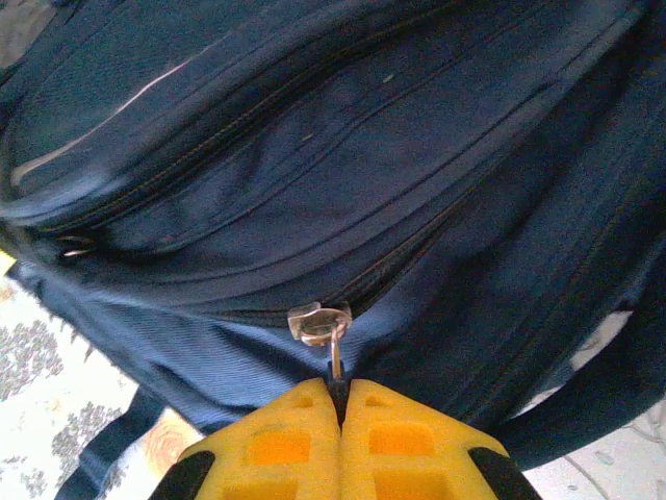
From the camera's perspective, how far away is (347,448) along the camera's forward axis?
6.3cm

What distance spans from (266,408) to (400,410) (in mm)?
25

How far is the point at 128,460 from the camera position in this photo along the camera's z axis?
244 mm

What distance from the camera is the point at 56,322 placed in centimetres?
28.3

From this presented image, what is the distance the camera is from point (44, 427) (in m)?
0.266

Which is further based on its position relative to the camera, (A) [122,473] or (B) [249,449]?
(A) [122,473]

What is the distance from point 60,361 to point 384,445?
286 mm

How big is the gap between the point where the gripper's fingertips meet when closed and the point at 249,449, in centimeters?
3.2

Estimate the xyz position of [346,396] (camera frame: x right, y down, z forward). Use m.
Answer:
(0.002, 0.030, 0.082)

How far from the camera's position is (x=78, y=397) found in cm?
26.4

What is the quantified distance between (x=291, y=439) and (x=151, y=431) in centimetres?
21.7

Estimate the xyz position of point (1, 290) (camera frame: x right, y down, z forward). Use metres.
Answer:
(-0.254, 0.031, 0.305)

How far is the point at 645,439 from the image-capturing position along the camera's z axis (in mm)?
180

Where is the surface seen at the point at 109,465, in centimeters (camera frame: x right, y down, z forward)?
(-13.4, 12.8, 23.9)

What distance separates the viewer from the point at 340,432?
6.9 cm

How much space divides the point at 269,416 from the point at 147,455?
0.711 feet

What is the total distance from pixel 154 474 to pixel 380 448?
8.91 inches

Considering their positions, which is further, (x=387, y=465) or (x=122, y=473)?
(x=122, y=473)

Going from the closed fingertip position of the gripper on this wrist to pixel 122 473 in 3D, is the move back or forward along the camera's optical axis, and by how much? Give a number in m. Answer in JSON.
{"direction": "forward", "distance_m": 0.150}

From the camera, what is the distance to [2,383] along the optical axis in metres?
0.283

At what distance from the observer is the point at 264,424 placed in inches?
2.81

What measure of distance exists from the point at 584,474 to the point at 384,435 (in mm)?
169

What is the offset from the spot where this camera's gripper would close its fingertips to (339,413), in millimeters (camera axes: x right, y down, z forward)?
(0, -5, -16)
